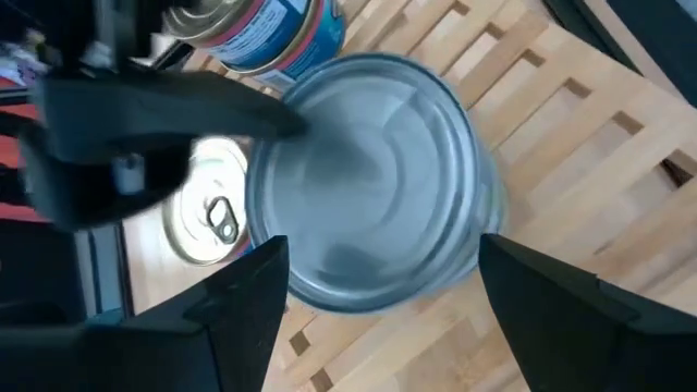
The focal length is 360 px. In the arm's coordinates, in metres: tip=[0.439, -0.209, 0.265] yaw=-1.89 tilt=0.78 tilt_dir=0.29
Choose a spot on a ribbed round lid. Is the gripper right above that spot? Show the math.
Ribbed round lid: pixel (370, 179)
Where the gripper would land: (387, 257)
Error right in the picture ≈ -0.004 m
Error up in the picture ≈ 0.025 m
Picture right, in the arm's axes = (cos(yaw), sin(yaw)) = (cos(-1.89), sin(-1.89)) = (-0.314, -0.949)
Picture up, in the arm's axes = (-sin(yaw), cos(yaw)) = (0.949, -0.314)
Move = error right * picture right + error up * picture up = -0.004 * (-0.314, -0.949) + 0.025 * (0.949, -0.314) = (0.025, -0.004) m
New position = tip + move = (0.439, -0.209) + (0.025, -0.004) = (0.464, -0.213) m
Distance to move = sqrt(0.025^2 + (-0.004)^2) = 0.025 m
Lined up (within 0.02 m)? 0.025 >= 0.02, so no
